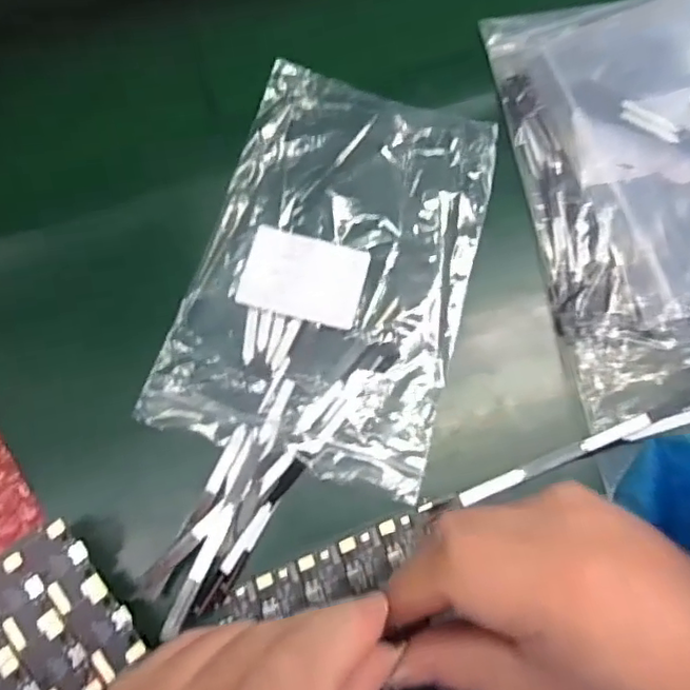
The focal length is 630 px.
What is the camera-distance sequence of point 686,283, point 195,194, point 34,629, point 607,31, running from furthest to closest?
point 195,194 > point 607,31 > point 686,283 > point 34,629

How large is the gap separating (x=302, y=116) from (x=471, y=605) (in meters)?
0.312

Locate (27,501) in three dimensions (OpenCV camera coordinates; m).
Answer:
(-0.163, 0.078, 0.330)

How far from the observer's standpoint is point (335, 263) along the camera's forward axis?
0.370 m

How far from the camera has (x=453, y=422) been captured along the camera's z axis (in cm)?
35.6

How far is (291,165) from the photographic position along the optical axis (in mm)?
387

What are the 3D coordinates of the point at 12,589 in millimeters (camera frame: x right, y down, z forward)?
(-152, 109, 297)

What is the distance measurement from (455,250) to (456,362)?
0.226ft

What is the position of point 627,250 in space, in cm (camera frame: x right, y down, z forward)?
(16.5, -5.9, 36.7)

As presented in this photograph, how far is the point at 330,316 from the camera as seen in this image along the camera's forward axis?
0.361 m

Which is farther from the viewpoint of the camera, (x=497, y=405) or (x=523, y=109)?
(x=523, y=109)

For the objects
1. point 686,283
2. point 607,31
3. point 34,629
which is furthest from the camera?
point 607,31

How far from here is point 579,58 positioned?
1.306 feet

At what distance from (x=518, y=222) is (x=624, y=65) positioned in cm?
12.2

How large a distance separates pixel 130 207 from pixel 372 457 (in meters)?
0.260

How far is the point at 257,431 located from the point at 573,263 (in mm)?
210

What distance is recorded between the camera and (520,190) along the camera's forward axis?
392 millimetres

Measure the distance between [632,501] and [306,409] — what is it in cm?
16.5

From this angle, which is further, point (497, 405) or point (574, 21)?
point (574, 21)

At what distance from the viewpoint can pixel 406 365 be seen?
0.353 meters

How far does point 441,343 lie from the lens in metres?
0.362

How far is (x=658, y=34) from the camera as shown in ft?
1.286
